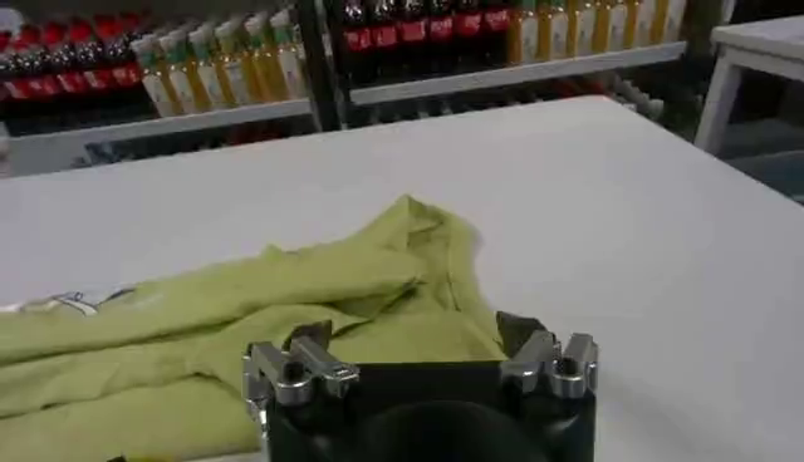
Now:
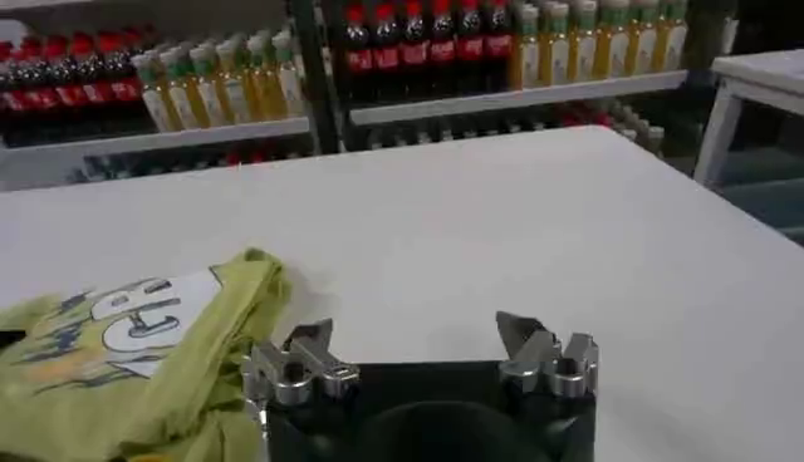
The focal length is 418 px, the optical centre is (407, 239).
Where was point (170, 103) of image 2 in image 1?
[170, 88]
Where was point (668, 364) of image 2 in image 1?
[665, 312]
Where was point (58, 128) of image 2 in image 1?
[60, 116]
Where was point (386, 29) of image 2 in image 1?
[384, 7]
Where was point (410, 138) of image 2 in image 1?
[410, 116]
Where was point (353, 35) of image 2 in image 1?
[351, 14]
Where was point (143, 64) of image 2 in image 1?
[143, 49]
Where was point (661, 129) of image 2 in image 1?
[661, 102]
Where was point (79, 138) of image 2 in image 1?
[82, 126]
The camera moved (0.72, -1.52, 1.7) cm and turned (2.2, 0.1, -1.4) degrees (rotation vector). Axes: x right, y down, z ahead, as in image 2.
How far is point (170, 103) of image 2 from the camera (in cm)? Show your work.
In image 1: (170, 88)
Lens distortion: small
With the camera's turn undone = (170, 88) rotated by (-2.2, -0.1, 1.4) degrees = (176, 100)
Shift in x = 176 − 170 = 6 px, too small to triangulate
Depth by eye ≈ 109.6 cm
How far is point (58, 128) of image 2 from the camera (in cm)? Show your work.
In image 1: (60, 116)
Lens distortion: small
With the camera's turn undone = (60, 116) rotated by (-2.2, -0.1, 1.4) degrees = (65, 125)
Shift in x = 65 − 58 = 7 px, too small to triangulate
Depth by eye ≈ 112.4 cm
